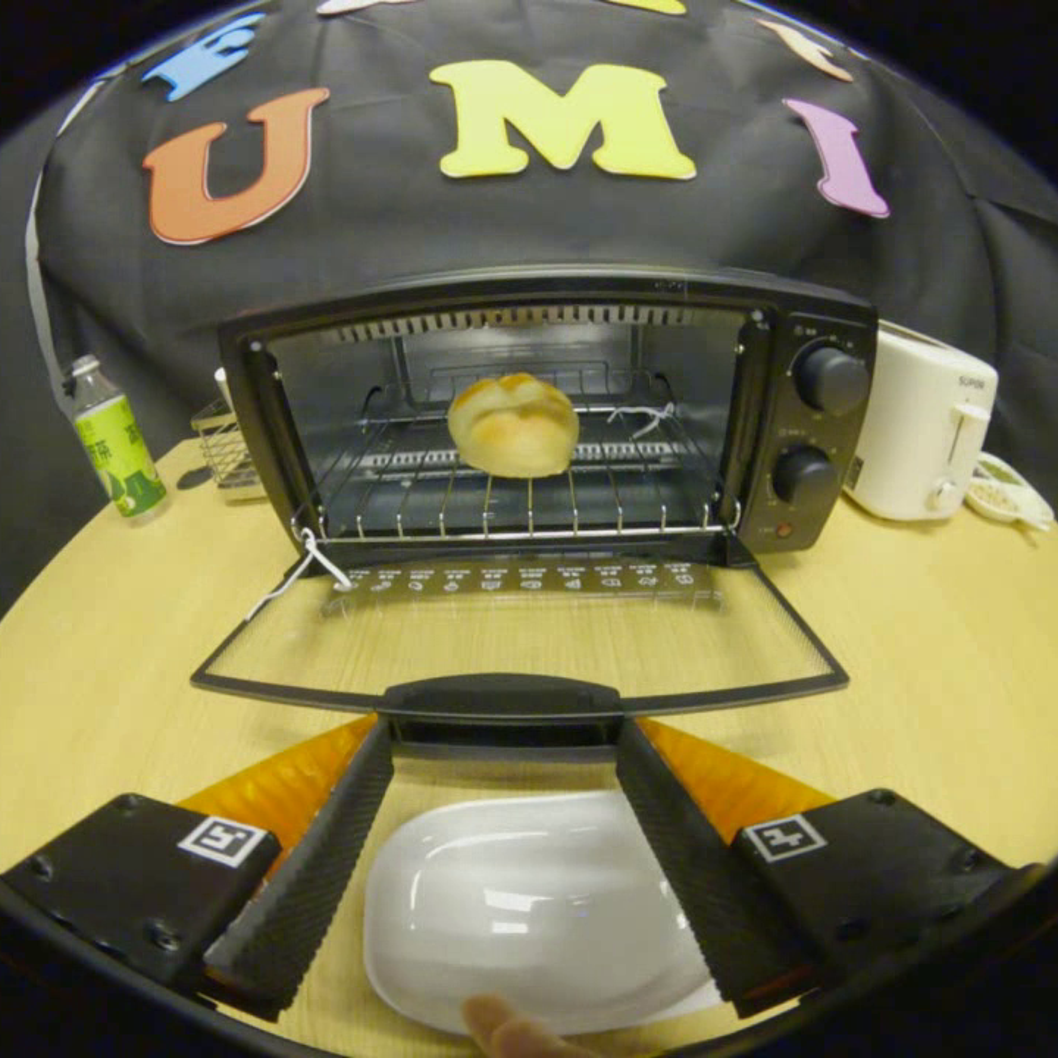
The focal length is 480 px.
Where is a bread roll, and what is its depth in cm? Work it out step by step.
Pixel: (512, 413)
Edge pixels: (451, 436), (576, 418)
Size in the image = sqrt((576 - 451)**2 + (436 - 418)**2) = 126 px
Real size ~ 6.2 cm
Depth = focal length * real size / size in the image = 480 * 6.2 / 126 = 23.6 cm
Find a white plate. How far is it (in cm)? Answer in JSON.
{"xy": [517, 894], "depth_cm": 13.4}
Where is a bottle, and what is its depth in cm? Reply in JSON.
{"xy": [125, 457], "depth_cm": 33.8}
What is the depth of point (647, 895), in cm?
12.6
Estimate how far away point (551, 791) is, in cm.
17.5
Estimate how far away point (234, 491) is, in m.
0.374
